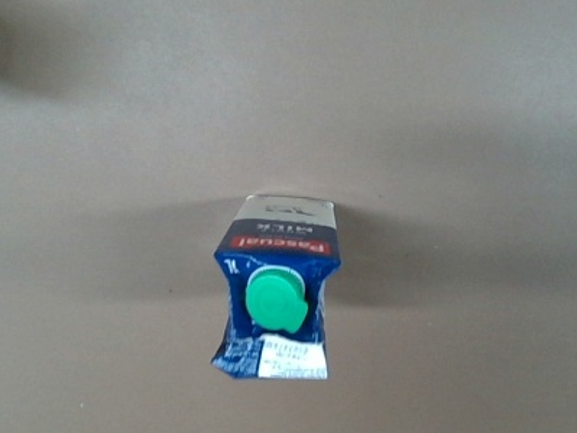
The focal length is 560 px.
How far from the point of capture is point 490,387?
0.52 meters

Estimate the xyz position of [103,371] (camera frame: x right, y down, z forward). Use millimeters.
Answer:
(-181, 151, 532)

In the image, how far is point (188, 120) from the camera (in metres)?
0.48

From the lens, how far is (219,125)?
0.48 m

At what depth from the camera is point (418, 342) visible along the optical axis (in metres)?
0.52

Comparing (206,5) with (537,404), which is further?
(537,404)

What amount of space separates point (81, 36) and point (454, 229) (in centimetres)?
35.3

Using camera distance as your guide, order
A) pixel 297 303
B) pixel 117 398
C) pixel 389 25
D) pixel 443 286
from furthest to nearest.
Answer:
pixel 117 398 > pixel 443 286 > pixel 389 25 > pixel 297 303

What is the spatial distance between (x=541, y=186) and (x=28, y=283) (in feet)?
1.54

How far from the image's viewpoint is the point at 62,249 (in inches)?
20.03

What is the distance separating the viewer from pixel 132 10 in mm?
467

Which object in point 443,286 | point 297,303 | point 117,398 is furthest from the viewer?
point 117,398

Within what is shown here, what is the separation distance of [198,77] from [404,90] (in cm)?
16.9

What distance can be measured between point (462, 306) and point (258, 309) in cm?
27.3

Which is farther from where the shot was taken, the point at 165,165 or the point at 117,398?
the point at 117,398

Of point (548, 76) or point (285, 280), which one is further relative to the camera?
point (548, 76)

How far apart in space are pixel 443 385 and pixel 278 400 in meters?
0.16

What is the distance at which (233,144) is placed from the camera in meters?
0.48

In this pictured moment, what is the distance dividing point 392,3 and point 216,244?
0.805ft

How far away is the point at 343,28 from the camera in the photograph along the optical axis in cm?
46.4

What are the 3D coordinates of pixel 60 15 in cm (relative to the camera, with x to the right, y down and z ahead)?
(-18.6, -16.2, 46.9)

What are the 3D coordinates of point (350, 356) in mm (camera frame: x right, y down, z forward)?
(59, 133, 521)

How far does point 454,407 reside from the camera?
528 millimetres
